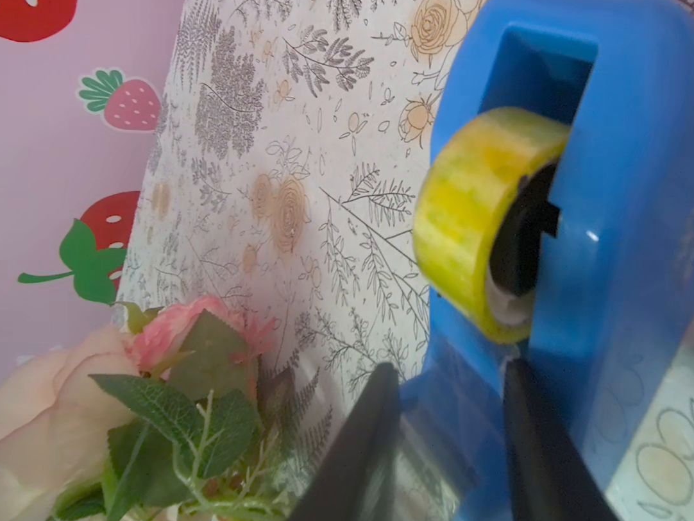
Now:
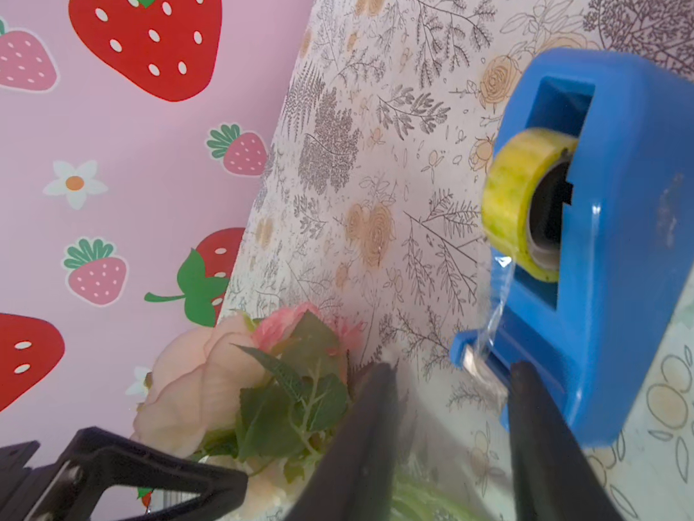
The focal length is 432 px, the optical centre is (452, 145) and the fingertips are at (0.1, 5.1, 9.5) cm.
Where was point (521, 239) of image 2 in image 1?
[479, 292]
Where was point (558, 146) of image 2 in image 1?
[536, 148]
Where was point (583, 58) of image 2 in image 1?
[575, 2]
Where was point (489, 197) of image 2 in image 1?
[432, 221]
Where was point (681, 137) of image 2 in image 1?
out of view
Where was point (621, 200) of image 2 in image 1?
[632, 229]
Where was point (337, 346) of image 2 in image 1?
[244, 350]
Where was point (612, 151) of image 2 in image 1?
[622, 156]
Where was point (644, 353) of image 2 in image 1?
[638, 406]
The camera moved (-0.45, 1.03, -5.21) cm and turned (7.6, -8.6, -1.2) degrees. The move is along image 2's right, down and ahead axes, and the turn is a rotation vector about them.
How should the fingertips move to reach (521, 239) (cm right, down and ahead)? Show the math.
Match in image 1: (479, 292)
Lens distortion: small
Without the rotation = (479, 292) rotated by (-7.6, 8.6, 1.2) degrees = (545, 365)
Disparity in y = 365 - 239 = 126 px
Pixels from centre = 365 - 145 = 220 px
Depth = (focal length * move down - pixels from centre * move ahead) / disparity = (432 * 1.03 - 220 * (-5.21)) / 126 = (444.96 - (-1146.2)) / 126 = 1591.16 / 126 = 12.6 cm
Right of the camera: about 2.0 cm
Down from the camera: about 2.6 cm
Offset = (right, down, depth) - fingertips = (2.0, 2.6, 12.6) - (0.1, 5.1, 9.5) = (1.9, -2.5, 3.1) cm
Would closing now pinch that exact spot? no
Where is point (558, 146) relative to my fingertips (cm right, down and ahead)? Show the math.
Match in image 1: (536, 148)
Lens distortion: small
Without the rotation = (536, 148) rotated by (-7.6, 8.6, 1.2) degrees = (607, 210)
Disparity in y = 210 - 146 = 64 px
Pixels from centre = 210 - 145 = 65 px
Depth = (focal length * move down - pixels from centre * move ahead) / disparity = (432 * 1.03 - 65 * (-5.21)) / 64 = (444.96 - (-338.65)) / 64 = 783.61 / 64 = 12.2 cm
Right of the camera = (x - centre x) * depth / focal length = (558 - 452) * 12.2 / 432 = 3.0 cm
Down from the camera = (y - centre y) * depth / focal length = (146 - 145) * 12.2 / 432 = 0.0 cm
Offset = (right, down, depth) - fingertips = (3.0, 0.0, 12.2) - (0.1, 5.1, 9.5) = (2.9, -5.1, 2.7) cm
Would closing now pinch that exact spot? no
